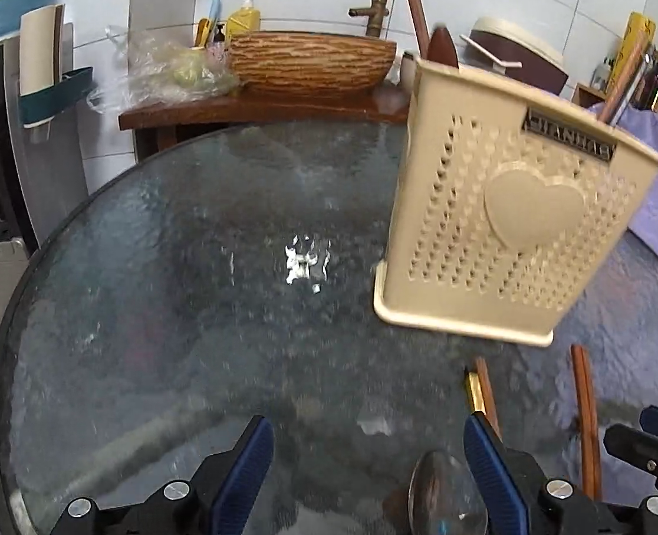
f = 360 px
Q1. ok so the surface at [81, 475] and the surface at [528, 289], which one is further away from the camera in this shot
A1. The surface at [528, 289].

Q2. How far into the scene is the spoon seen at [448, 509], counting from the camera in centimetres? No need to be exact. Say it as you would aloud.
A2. Thirteen centimetres.

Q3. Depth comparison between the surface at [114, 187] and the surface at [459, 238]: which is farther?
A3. The surface at [114, 187].

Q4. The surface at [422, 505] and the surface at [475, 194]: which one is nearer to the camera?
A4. The surface at [422, 505].

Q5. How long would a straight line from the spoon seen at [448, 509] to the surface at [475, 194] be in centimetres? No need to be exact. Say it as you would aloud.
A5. Fifteen centimetres.

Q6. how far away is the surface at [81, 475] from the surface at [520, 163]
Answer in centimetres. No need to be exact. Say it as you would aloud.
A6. Twenty-seven centimetres.

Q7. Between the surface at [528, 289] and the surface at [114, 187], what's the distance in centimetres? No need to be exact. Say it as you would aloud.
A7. Forty-three centimetres.

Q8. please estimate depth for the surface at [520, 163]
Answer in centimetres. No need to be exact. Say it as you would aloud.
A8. Fifteen centimetres.

